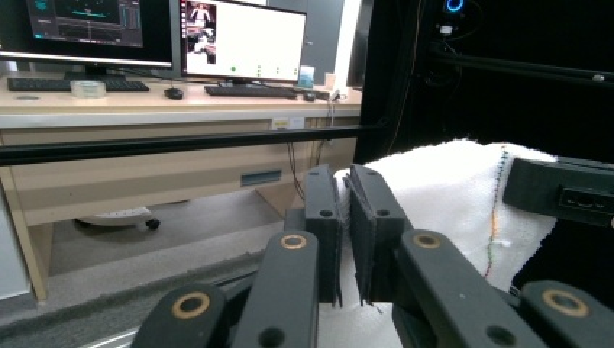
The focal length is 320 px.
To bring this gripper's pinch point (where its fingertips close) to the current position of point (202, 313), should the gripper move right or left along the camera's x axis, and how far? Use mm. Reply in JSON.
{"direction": "left", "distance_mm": 27}

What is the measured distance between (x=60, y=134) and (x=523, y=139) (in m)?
1.55

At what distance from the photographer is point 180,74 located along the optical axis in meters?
1.48

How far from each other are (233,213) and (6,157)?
1.24 m

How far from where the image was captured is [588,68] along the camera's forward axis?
2.970 ft

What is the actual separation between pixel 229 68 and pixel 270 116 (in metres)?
0.39

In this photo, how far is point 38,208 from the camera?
42.26 inches

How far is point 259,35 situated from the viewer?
153.7 cm

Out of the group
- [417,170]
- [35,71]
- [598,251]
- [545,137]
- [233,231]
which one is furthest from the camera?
[233,231]

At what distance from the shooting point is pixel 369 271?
0.08 meters

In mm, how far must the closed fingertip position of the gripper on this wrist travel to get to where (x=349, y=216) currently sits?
17

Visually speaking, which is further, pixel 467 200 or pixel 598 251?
pixel 598 251

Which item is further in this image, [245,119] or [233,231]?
[233,231]

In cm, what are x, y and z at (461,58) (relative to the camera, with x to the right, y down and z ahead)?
(57.6, -43.3, 117.2)

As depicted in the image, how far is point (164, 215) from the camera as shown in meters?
1.78

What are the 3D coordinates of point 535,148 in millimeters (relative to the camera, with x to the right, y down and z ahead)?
(780, -88, 1069)

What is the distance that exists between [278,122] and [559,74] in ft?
3.29

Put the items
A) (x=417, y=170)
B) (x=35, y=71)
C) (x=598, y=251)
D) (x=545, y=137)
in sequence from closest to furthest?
(x=417, y=170) → (x=598, y=251) → (x=545, y=137) → (x=35, y=71)

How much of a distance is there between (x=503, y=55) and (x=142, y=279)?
5.443 feet

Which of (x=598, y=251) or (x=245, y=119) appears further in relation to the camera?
(x=245, y=119)

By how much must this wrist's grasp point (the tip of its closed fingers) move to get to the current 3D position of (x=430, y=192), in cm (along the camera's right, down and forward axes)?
(4.9, 0.1, 3.5)

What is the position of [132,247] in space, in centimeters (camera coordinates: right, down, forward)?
(-84.6, 35.2, 151.1)

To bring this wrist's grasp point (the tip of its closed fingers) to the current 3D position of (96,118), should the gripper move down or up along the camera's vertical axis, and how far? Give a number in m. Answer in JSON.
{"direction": "up", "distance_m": 0.189}

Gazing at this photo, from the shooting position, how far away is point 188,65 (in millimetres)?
1468

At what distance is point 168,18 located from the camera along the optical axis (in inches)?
53.85

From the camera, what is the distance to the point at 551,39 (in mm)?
973

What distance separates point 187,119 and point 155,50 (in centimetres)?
46.5
